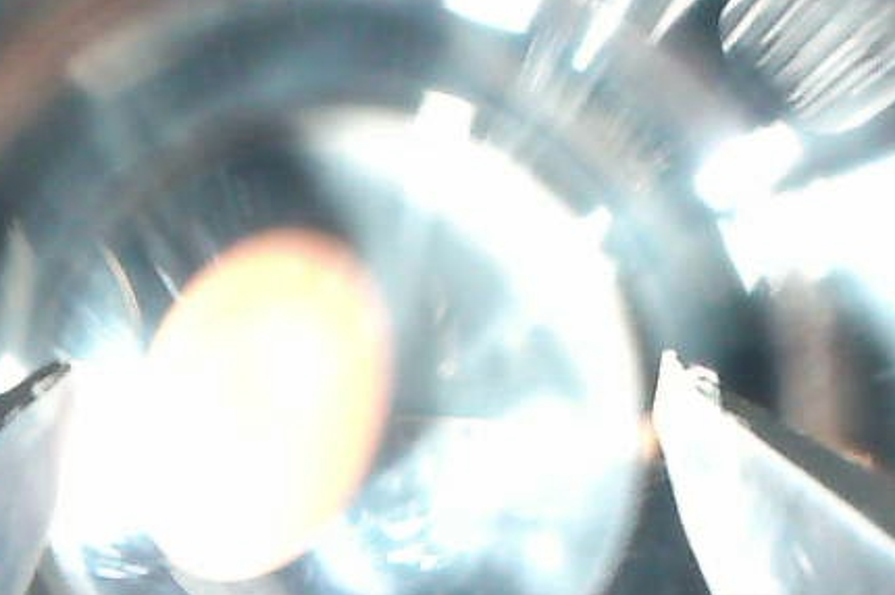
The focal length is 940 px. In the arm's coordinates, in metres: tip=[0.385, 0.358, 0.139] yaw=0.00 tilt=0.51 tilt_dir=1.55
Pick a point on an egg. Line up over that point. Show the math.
Egg: at (263, 406)
Where the gripper would land: (381, 389)
Offset right in the image ≈ -0.027 m
Offset up in the image ≈ -0.004 m
Image right, in the arm's axes = (cos(yaw), sin(yaw)) = (cos(0.00), sin(0.00)) = (1.000, 0.000)
Image up, in the arm's axes = (-sin(yaw), cos(yaw)) = (0.000, 1.000)
Move = offset right · image right + offset up · image up = -0.027 · (1.000, 0.000) + (-0.004) · (0.000, 1.000) = (-0.027, -0.004) m
Goal = tip + move = (0.385, 0.358) + (-0.027, -0.004) = (0.358, 0.354) m
Length of the move = √((-0.027)² + (-0.004)²) = 0.027 m
Lined up to begin with (within 0.02 m)? 0.027 ≥ 0.02, so no
